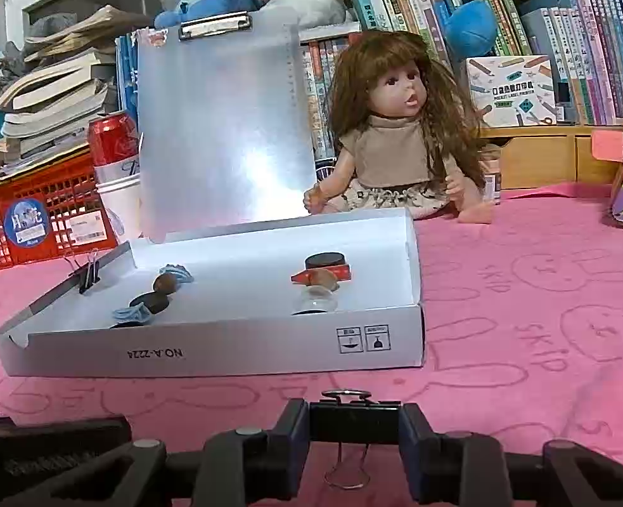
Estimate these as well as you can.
Of the pair the binder clip near [353, 425] and point [431, 294], the one farther out is point [431, 294].
In the real scene, point [277, 387] and the binder clip near [353, 425] are separated by eleven centimetres, point to point.
Measured from the camera, the farther of point [544, 63] and point [577, 269] is point [544, 63].
The depth of point [522, 269] is thirty-five centimetres.
As the crow flies, point [577, 269] to point [522, 269] is five centimetres.
Comparing point [277, 387] with point [373, 304], the nearer to the camera is point [277, 387].
The distance between the lens and point [83, 383] is twenty-eight centimetres.
